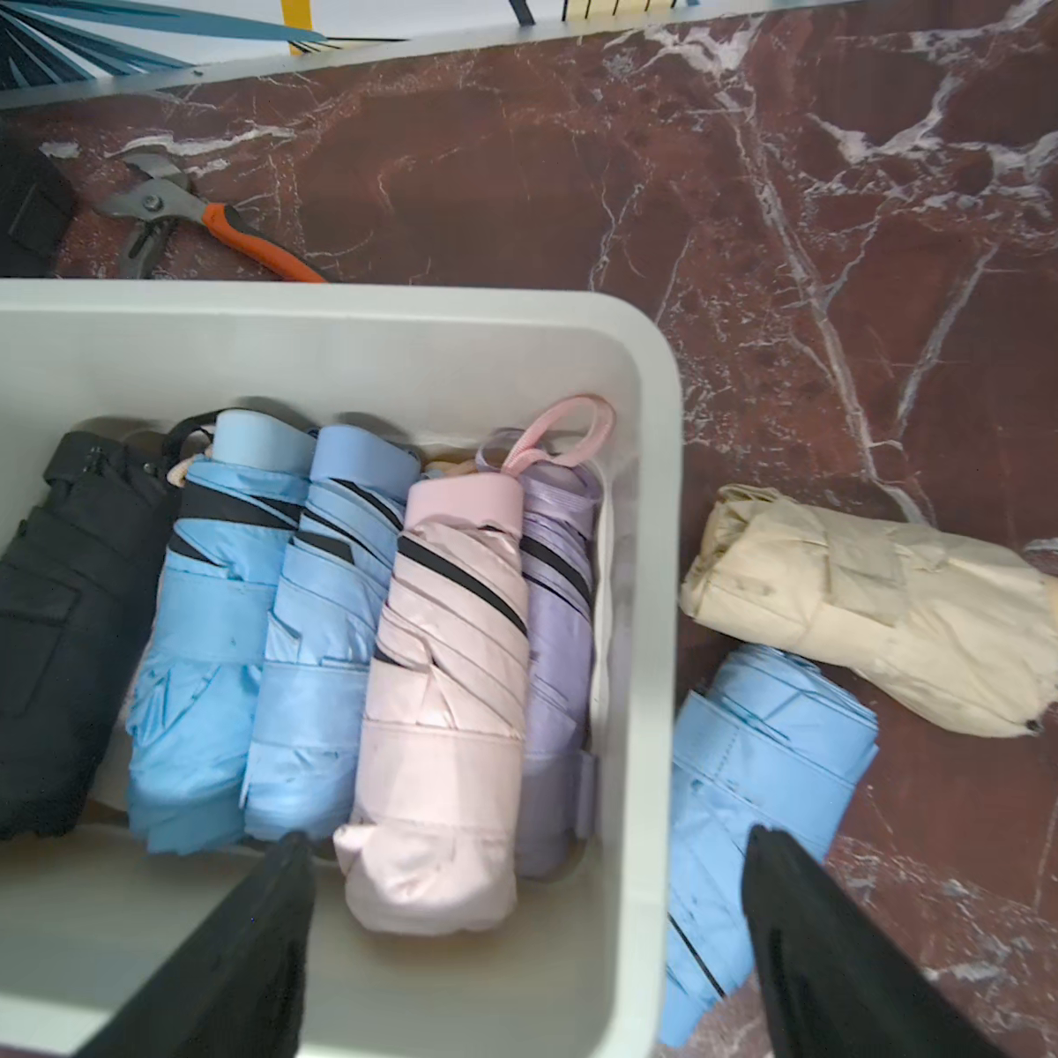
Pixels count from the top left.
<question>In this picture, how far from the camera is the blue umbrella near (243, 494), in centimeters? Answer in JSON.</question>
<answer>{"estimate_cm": 24.5}</answer>
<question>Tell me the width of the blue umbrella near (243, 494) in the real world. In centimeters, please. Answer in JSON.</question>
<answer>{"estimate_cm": 4.4}</answer>
